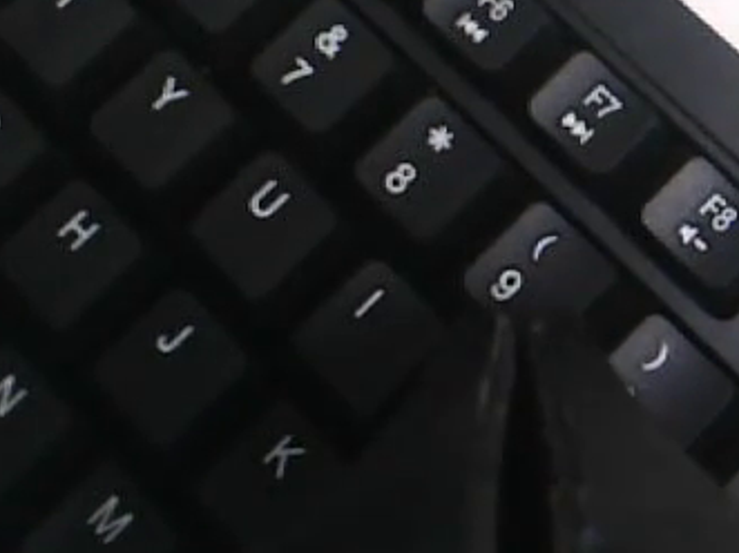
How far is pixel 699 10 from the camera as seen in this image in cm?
15.6

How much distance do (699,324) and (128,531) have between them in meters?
0.071

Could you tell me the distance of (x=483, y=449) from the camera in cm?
8.7

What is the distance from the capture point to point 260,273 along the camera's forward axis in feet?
0.449

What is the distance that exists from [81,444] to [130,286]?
0.019 meters

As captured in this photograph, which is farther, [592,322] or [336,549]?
[592,322]

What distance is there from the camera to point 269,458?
135 millimetres

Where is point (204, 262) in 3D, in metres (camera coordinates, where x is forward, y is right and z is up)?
(0.139, -0.020, 0.002)

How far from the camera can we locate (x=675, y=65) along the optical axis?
0.437 ft

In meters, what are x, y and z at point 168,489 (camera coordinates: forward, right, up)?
(0.137, -0.023, -0.024)

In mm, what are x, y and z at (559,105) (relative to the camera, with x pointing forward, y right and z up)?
(133, 23, 21)

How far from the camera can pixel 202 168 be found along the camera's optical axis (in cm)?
14.0

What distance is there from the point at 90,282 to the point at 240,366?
0.84 inches

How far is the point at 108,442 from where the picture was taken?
0.454ft

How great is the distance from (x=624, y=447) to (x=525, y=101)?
0.059 m

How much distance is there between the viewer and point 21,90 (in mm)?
145

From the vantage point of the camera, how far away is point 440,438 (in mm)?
89

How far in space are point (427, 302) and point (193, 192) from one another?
0.032 metres

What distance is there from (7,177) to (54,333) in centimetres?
2.1

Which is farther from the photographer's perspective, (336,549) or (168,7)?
(168,7)
